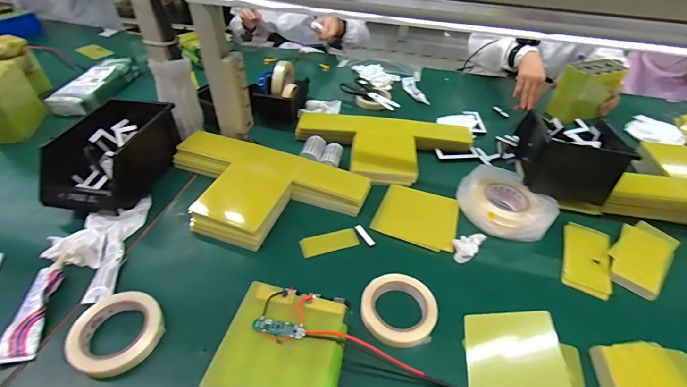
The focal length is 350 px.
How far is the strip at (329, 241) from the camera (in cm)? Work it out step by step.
Opposite edges: (301, 250), (357, 236)
True size ≈ 10.8 cm
Size in the image = sqrt((357 - 301)^2 + (250 - 236)^2) = 58 px
Depth = focal length * true size / size in the image = 350 * 10.8 / 58 = 65.2 cm
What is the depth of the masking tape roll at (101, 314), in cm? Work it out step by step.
Opposite edges: (66, 335), (163, 334)
True size ≈ 13.6 cm
Size in the image = sqrt((163 - 66)^2 + (335 - 334)^2) = 97 px
Depth = focal length * true size / size in the image = 350 * 13.6 / 97 = 49.1 cm
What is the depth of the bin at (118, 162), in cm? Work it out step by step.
Opposite edges: (40, 152), (175, 152)
True size ≈ 28.1 cm
Size in the image = 175 - 40 = 135 px
Depth = focal length * true size / size in the image = 350 * 28.1 / 135 = 72.9 cm
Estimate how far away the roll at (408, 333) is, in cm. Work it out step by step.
Opposite edges: (360, 310), (438, 310)
True size ≈ 12.1 cm
Size in the image = 438 - 360 = 78 px
Depth = focal length * true size / size in the image = 350 * 12.1 / 78 = 54.3 cm
